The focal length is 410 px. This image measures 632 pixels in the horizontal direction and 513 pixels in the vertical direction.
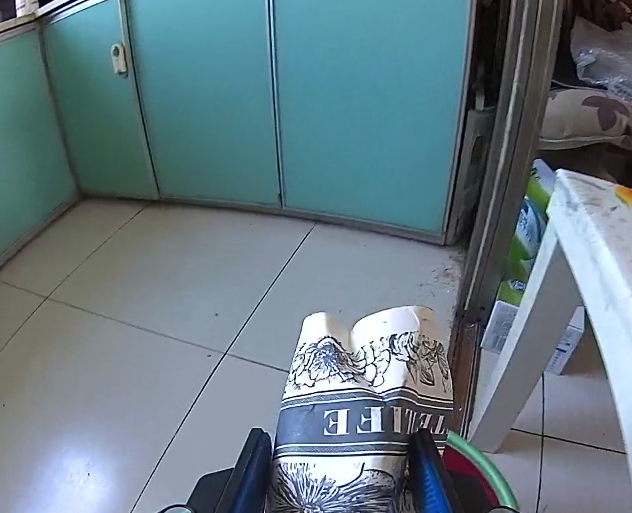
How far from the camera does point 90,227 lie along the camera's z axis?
3.921 feet

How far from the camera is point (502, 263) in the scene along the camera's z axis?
0.690 meters

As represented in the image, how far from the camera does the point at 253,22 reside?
817 millimetres

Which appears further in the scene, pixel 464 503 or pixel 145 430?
pixel 145 430

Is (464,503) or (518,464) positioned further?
(518,464)

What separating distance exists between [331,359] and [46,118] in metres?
1.478

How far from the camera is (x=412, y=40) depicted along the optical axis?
736 mm

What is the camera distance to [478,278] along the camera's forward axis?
0.720 meters

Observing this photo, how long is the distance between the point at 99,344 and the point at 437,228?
2.704ft

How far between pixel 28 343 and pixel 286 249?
687 millimetres

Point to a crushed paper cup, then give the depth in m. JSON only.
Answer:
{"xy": [360, 425], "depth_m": 0.096}

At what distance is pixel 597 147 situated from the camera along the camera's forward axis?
680mm

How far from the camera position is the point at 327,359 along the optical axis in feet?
0.375

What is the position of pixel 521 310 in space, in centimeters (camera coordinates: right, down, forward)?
(23.8, 5.5, 43.0)

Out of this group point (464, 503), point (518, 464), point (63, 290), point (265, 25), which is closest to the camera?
point (464, 503)

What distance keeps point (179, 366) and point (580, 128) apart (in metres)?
0.892

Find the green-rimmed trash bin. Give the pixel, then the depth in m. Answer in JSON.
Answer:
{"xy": [480, 465], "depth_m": 0.294}

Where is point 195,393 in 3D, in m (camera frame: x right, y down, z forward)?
(-0.219, 0.236, 0.676)

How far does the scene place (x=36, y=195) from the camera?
1.173 m
